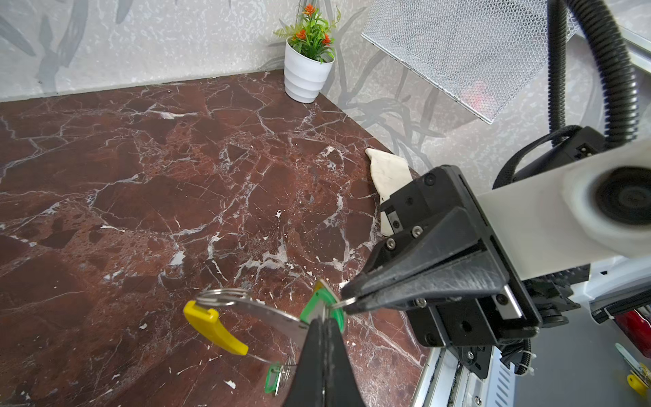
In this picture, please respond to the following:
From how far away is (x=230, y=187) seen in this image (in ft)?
1.310

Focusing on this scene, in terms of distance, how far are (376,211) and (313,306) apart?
0.401 m

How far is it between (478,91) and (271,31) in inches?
22.64

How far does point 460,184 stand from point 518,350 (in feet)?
1.410

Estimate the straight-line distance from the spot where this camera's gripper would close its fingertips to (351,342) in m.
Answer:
0.259

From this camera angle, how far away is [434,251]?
11.4 cm

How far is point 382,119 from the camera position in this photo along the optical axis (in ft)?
2.301

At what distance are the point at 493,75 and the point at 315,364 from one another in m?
0.594

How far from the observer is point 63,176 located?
31.7 centimetres

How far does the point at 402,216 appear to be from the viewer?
0.173 m

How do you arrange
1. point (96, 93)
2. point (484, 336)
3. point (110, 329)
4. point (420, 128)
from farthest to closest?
point (420, 128)
point (96, 93)
point (110, 329)
point (484, 336)

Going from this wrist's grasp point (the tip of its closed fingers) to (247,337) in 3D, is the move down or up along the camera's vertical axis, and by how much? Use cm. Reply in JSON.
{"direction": "down", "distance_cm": 10.3}

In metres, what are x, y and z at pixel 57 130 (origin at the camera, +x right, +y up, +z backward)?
(-0.415, 0.104, -0.354)

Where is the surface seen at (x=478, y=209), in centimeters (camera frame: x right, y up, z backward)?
(9.6, -0.4, -14.2)

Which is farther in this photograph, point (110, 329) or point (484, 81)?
point (484, 81)

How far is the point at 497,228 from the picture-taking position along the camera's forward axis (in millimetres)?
139

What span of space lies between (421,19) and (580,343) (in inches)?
27.68

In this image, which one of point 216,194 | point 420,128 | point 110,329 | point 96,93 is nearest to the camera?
point 110,329

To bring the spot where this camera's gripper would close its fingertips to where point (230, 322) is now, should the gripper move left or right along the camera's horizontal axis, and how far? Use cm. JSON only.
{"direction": "left", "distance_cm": 11.5}

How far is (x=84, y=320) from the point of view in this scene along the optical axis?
0.788 feet

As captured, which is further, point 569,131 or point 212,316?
point 569,131

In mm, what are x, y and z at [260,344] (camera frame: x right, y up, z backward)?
(-78, -162, -279)

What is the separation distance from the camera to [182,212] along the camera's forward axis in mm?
344

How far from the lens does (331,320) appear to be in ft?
0.296

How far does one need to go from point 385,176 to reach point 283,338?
0.393m

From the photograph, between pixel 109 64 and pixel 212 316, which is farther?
pixel 109 64

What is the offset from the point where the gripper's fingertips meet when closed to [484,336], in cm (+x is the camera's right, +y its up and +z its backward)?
(9.5, -2.3, -4.0)
